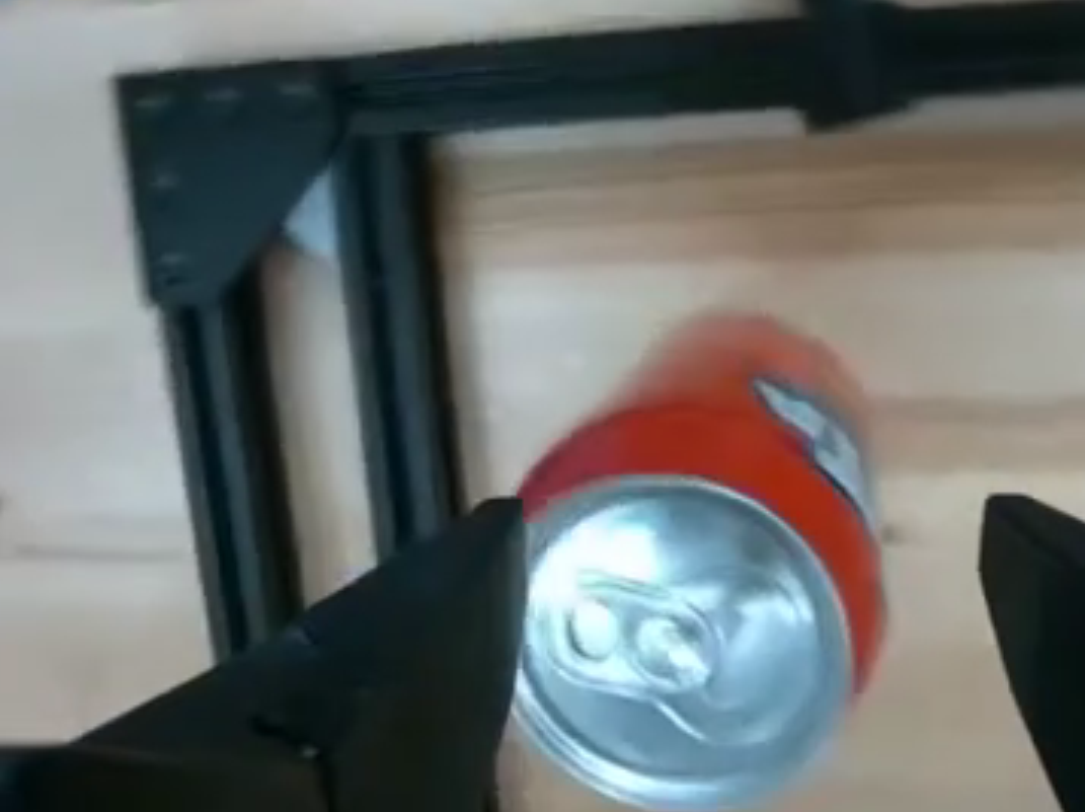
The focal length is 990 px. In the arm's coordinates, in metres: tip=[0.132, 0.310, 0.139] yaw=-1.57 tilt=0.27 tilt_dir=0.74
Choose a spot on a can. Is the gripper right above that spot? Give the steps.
Can: pixel (706, 582)
Going straight down, the gripper lands at: (792, 463)
Gap right in the image ~ -0.011 m
Gap up in the image ~ -0.017 m
Image right, in the arm's axes = (cos(yaw), sin(yaw)) = (cos(-1.57), sin(-1.57)) = (0.001, -1.000)
Image up, in the arm's axes = (-sin(yaw), cos(yaw)) = (1.000, 0.001)
Move = gap right * image right + gap up * image up = -0.011 * (0.001, -1.000) + (-0.017) * (1.000, 0.001) = (-0.017, 0.011) m
New position = tip + move = (0.132, 0.310) + (-0.017, 0.011) = (0.115, 0.321) m
Distance to move = sqrt((-0.017)**2 + 0.011**2) = 0.02025 m
Lined up (within 0.02 m)? 0.02025 >= 0.02, so no
